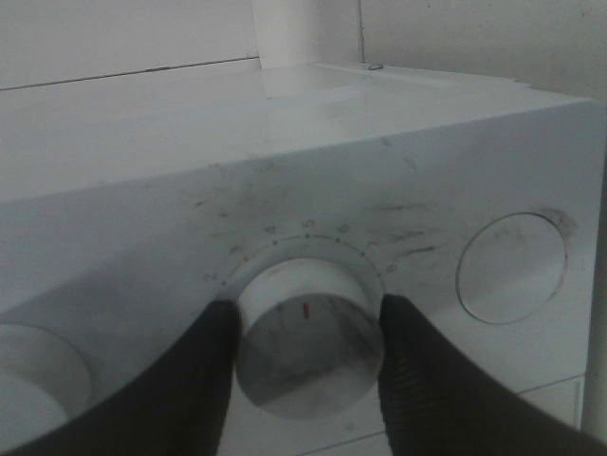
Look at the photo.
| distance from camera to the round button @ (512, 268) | 13.8 cm. |
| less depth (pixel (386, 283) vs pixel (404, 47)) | Pixel (386, 283). |
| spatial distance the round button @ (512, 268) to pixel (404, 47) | 19.1 cm. |
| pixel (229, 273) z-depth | 12.0 cm. |
